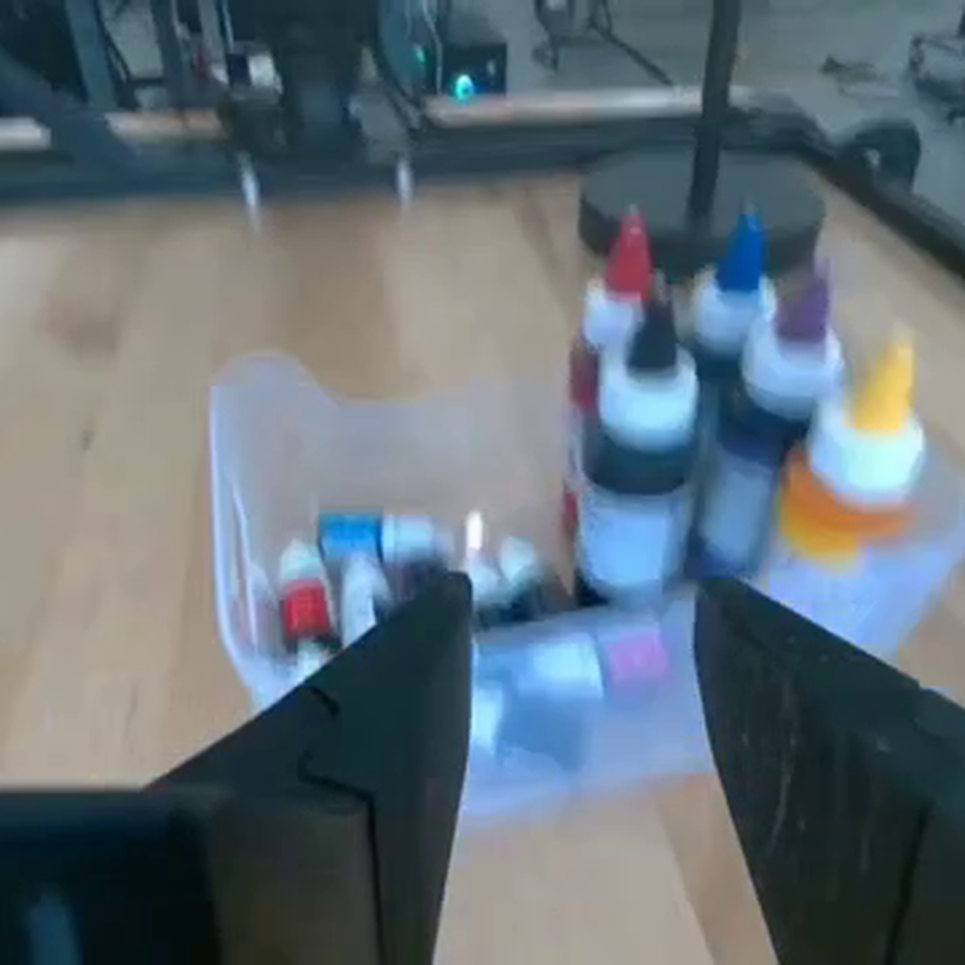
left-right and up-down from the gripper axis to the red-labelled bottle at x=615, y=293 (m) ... right by 0.023, then up by 0.016
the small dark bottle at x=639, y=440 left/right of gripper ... right
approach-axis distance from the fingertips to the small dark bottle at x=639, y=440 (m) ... 0.139
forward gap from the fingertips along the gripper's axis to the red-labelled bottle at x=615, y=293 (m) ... 0.185
